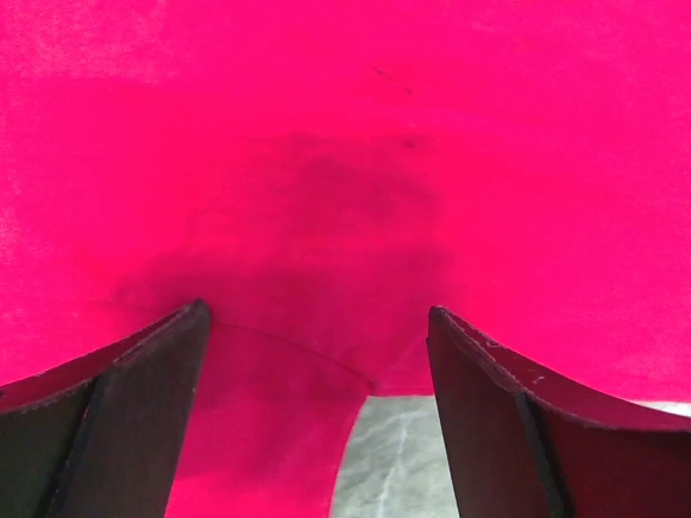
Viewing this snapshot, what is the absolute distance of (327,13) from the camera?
141 mm

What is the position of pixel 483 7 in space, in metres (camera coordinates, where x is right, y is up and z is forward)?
(0.047, 0.086, 0.158)

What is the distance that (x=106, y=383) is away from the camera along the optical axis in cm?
8.5

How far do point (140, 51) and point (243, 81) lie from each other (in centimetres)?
2.9

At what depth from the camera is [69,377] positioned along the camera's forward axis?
0.085m

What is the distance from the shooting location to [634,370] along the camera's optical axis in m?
0.223

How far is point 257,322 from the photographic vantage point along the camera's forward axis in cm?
15.7

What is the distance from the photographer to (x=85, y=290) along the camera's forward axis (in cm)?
13.6

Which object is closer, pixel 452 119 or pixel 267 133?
pixel 267 133

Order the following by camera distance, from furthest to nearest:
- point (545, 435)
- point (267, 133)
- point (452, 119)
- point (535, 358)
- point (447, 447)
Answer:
point (535, 358)
point (452, 119)
point (267, 133)
point (447, 447)
point (545, 435)

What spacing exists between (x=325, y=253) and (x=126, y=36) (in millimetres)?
86

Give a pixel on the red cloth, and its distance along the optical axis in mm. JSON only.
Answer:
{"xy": [335, 150], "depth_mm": 152}

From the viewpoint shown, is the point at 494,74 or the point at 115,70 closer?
the point at 115,70

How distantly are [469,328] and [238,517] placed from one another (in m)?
0.117

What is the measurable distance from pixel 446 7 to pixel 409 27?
0.015 meters

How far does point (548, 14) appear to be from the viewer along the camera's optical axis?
167mm

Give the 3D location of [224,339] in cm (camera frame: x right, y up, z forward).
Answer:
(-4.1, -2.7, 15.4)

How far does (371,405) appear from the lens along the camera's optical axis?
0.181 meters
